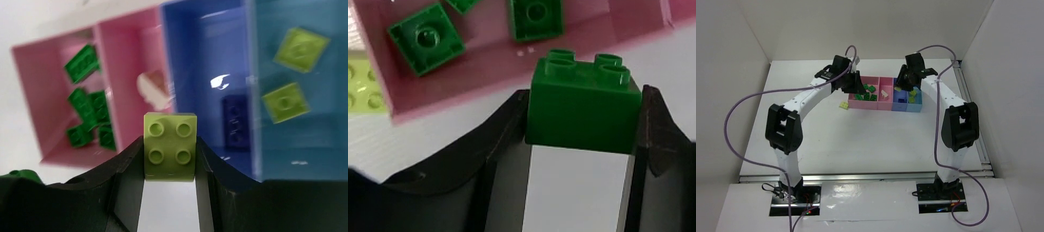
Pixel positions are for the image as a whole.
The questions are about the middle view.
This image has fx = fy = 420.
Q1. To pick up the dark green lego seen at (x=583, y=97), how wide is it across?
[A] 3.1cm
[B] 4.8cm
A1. A

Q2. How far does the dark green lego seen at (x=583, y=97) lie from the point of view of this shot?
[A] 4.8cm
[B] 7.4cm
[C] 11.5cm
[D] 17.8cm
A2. C

